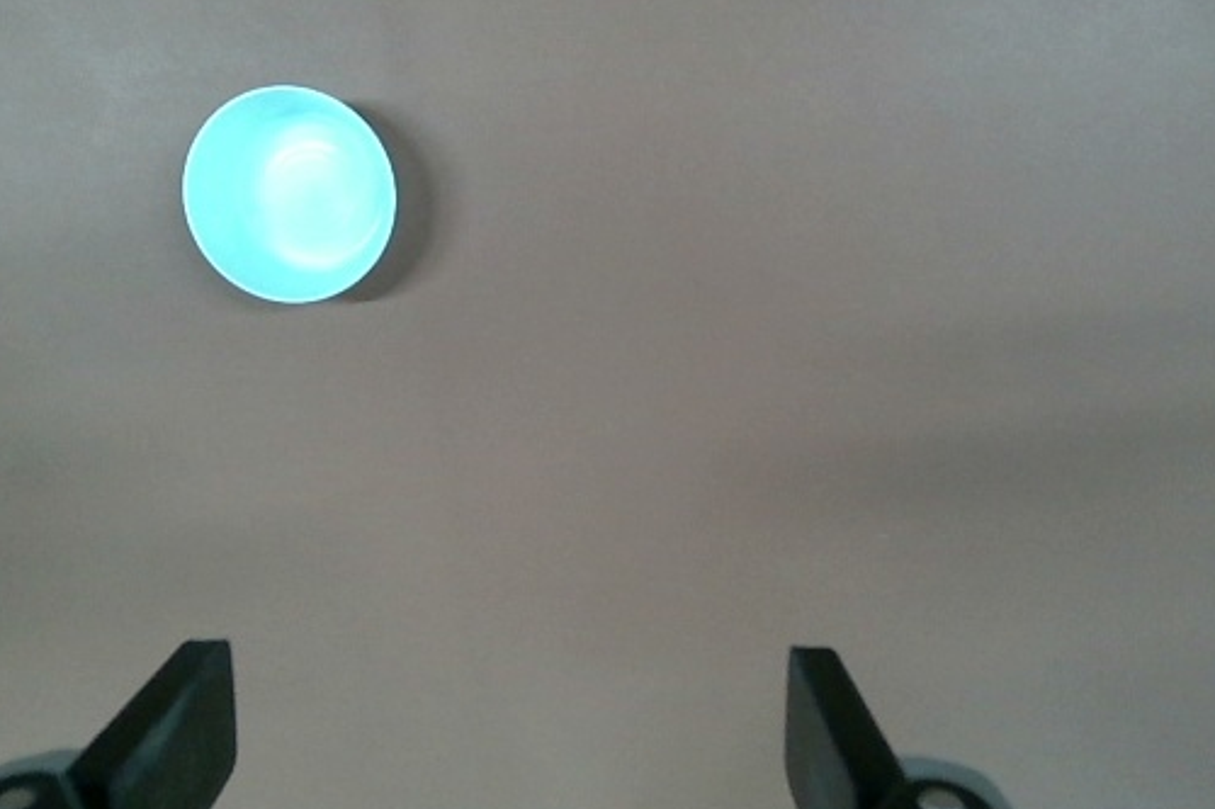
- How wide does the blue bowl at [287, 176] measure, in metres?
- Around 0.118 m
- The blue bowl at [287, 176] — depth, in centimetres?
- Around 55.6 cm
